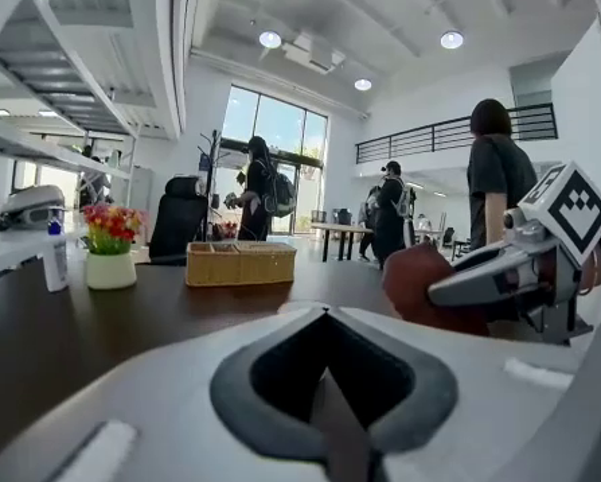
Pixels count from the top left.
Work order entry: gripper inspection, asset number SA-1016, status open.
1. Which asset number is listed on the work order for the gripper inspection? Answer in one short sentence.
The asset number listed is SA-1016.
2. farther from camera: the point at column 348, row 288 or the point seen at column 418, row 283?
point at column 348, row 288
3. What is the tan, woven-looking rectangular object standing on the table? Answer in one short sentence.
It is a wicker-style basket.
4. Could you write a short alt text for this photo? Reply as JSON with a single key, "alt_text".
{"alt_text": "Wide-angle view from a gripper over a dark table in a bright, high-ceilinged room, with several people standing in the background."}
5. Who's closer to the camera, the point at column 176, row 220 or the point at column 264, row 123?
point at column 176, row 220
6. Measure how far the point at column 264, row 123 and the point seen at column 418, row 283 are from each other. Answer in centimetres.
603.3
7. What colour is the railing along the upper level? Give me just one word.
Black
